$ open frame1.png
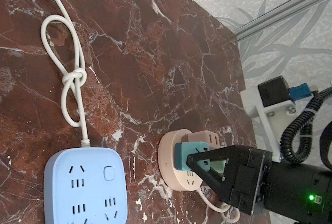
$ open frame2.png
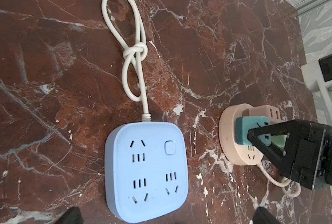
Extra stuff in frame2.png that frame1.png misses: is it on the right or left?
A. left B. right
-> A
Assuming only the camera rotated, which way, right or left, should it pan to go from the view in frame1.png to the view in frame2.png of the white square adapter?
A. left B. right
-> A
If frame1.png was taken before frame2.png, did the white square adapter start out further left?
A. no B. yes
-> B
